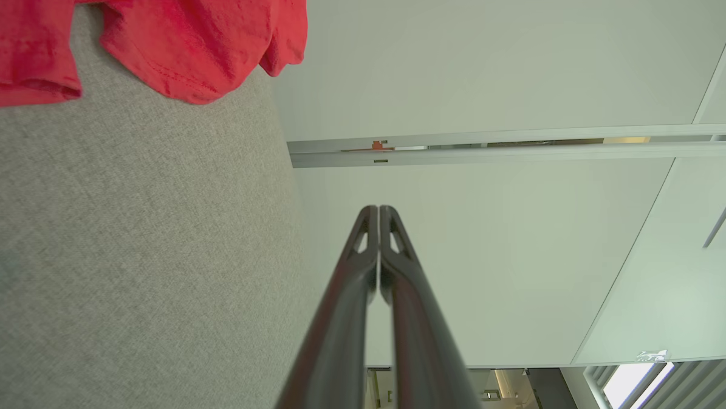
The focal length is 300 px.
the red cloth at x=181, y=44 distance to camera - 7.2 inches
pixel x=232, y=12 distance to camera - 7.7 inches
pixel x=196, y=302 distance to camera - 8.4 inches
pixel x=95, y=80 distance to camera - 5.6 inches
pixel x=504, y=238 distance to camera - 33.3 inches
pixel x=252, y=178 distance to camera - 11.6 inches
